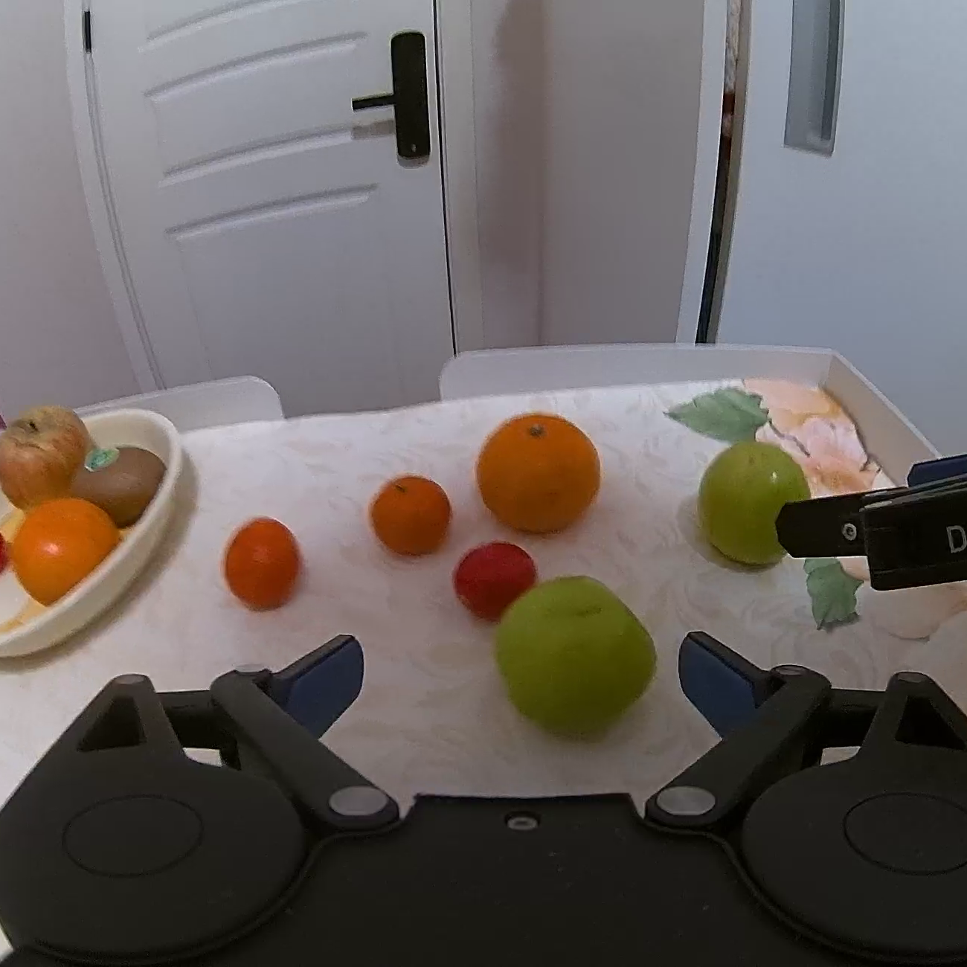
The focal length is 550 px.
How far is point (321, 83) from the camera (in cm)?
77.9
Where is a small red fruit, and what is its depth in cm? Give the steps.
Location: (494, 579)
Endpoints: (463, 605), (521, 548)
Apparent size = √((521 − 463)² + (605 − 548)²) = 81 px
Physical size ≈ 3.2 cm
Depth = focal length × physical size ÷ apparent size = 550 × 3.2 ÷ 81 = 21.7 cm
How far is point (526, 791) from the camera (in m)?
0.171
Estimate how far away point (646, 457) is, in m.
0.307
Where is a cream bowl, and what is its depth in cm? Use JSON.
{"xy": [77, 622], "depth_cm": 19.4}
